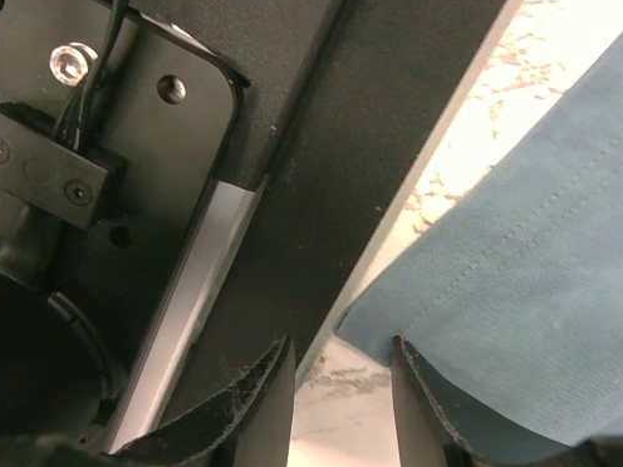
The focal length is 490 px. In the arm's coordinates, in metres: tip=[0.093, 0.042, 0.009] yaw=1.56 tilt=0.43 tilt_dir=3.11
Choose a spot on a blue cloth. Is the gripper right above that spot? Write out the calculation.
Blue cloth: pixel (579, 294)
Where the gripper would land: (340, 345)
Offset right in the picture ≈ 0.072 m
Offset up in the picture ≈ 0.019 m
Picture right, in the arm's axes = (cos(yaw), sin(yaw)) = (cos(1.56), sin(1.56)) = (0.011, 1.000)
Picture up, in the arm's axes = (-sin(yaw), cos(yaw)) = (-1.000, 0.011)
Move = offset right × picture right + offset up × picture up = 0.072 × (0.011, 1.000) + 0.019 × (-1.000, 0.011) = (-0.018, 0.072) m
Goal = tip + move = (0.093, 0.042) + (-0.018, 0.072) = (0.075, 0.114) m
Length of the move = √((-0.018)² + 0.072²) = 0.074 m
Lined up (within 0.02 m)? 0.074 ≥ 0.02, so no
